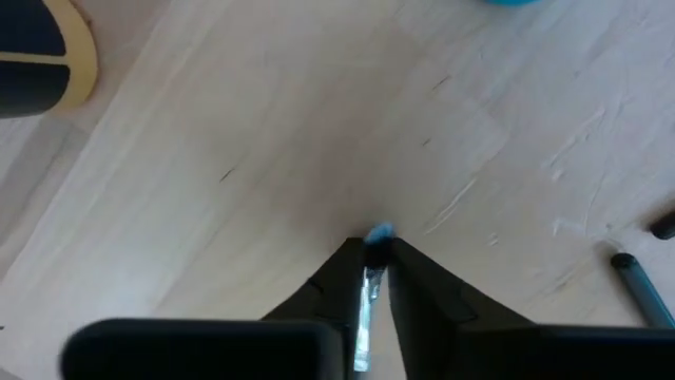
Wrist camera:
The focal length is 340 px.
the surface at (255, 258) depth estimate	0.105 metres
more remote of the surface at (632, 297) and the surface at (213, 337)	the surface at (632, 297)
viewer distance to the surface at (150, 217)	0.102 metres
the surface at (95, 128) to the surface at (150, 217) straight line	0.029 metres
